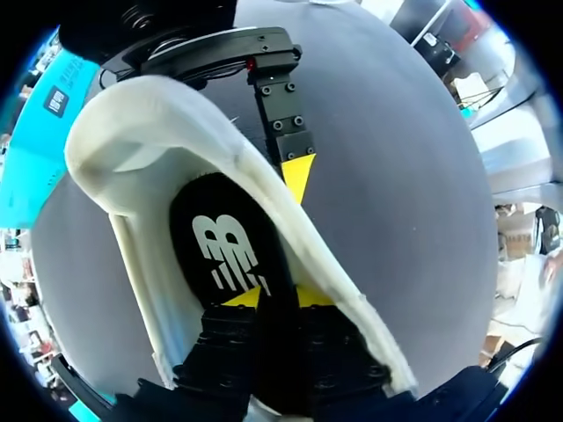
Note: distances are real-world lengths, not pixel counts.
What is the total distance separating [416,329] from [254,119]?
28.0 centimetres

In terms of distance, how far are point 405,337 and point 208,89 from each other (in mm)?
339

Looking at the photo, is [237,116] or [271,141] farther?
[237,116]

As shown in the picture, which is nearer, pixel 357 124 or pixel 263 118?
pixel 263 118

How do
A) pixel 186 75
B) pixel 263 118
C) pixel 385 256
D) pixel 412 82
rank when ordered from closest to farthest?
pixel 186 75 < pixel 263 118 < pixel 385 256 < pixel 412 82

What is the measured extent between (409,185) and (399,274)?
8.8 centimetres

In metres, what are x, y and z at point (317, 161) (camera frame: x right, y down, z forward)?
(0.031, -0.044, 0.146)

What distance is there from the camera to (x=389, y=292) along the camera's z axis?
0.141 m

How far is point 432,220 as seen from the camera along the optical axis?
14.9 centimetres

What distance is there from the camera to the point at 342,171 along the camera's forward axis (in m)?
0.146

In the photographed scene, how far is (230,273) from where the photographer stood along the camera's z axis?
11.0cm

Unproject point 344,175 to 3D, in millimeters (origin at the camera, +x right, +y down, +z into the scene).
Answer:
(54, -34, 146)

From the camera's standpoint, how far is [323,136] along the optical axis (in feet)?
0.486

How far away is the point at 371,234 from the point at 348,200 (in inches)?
1.41

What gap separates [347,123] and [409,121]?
9.0 centimetres

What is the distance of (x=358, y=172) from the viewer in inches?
5.80

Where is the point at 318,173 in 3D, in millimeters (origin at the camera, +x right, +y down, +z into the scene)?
(32, -34, 145)

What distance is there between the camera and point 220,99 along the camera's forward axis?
14.6 centimetres

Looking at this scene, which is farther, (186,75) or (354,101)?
(354,101)

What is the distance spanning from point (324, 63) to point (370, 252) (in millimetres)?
208

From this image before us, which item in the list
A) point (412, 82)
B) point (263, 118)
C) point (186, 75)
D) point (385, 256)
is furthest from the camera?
point (412, 82)

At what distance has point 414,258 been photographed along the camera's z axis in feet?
0.476

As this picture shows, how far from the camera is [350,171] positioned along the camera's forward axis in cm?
14.7
